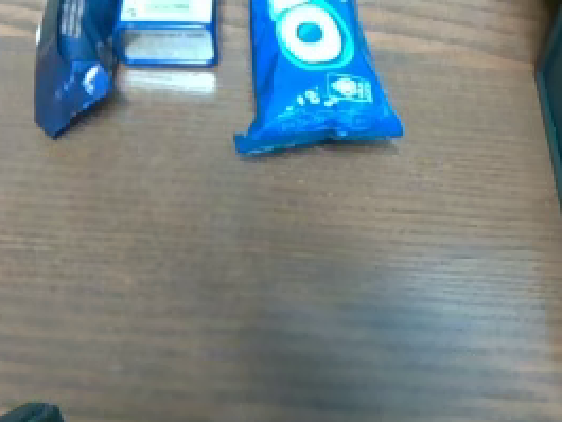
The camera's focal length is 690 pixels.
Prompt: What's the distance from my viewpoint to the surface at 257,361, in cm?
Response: 22.0 centimeters

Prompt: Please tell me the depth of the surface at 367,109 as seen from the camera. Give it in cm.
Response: 24.3 centimeters

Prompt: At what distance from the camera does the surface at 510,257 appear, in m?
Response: 0.243 meters

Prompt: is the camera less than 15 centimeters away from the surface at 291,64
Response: no

